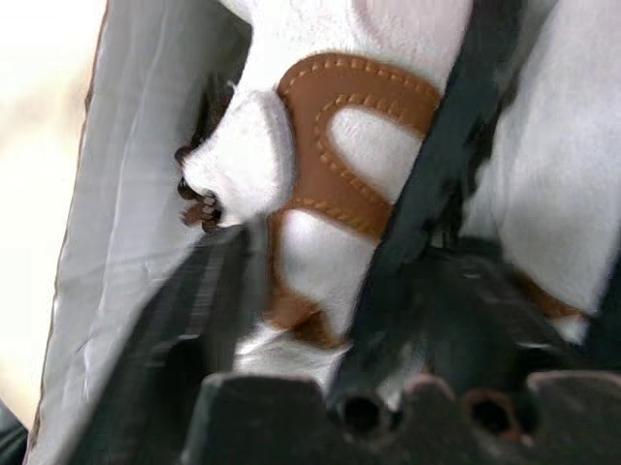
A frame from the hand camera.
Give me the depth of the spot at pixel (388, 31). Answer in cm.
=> 7.7
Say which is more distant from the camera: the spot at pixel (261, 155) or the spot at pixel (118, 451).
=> spot at pixel (261, 155)
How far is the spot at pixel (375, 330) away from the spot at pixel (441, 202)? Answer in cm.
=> 3.7
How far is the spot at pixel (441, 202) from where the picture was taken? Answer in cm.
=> 9.2
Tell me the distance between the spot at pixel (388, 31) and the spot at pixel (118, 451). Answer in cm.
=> 8.6
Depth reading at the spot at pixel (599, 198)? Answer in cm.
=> 7.0
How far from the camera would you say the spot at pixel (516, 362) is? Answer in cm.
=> 6.4
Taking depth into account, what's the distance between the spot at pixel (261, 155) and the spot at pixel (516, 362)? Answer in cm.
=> 6.6
